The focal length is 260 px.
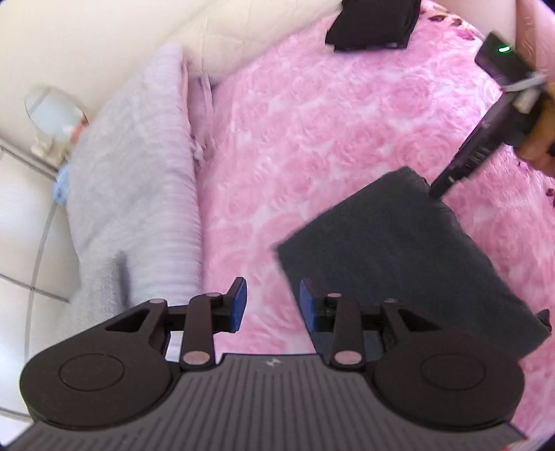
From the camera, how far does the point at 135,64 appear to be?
0.89 m

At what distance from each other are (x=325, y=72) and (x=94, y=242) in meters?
0.81

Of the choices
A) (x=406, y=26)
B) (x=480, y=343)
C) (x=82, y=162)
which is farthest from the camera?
(x=82, y=162)

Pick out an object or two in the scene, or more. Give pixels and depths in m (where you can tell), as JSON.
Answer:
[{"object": "pink rose-textured bedspread", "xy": [313, 132], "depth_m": 0.533}, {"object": "cream quilted headboard", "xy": [138, 38], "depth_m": 0.791}, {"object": "pale lilac striped pillow", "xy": [138, 180], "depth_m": 0.531}, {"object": "dark grey garment", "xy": [399, 256]}]

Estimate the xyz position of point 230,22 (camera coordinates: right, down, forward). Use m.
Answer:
(-0.166, -0.720, 0.685)

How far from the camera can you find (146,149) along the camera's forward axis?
1.752ft

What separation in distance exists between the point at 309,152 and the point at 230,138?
0.878 feet

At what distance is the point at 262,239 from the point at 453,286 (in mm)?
356

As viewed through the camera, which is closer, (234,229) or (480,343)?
(480,343)

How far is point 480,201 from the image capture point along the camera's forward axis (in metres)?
0.28

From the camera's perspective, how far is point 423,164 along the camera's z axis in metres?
0.36

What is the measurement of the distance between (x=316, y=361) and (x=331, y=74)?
0.68 metres

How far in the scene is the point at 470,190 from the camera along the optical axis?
0.29 meters

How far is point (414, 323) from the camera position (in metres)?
0.08

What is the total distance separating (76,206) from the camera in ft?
2.25

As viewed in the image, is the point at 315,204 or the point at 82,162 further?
the point at 82,162

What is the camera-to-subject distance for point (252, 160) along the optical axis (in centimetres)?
60.9

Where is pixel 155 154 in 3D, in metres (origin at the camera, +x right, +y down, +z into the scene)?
(-0.282, -0.168, 0.531)
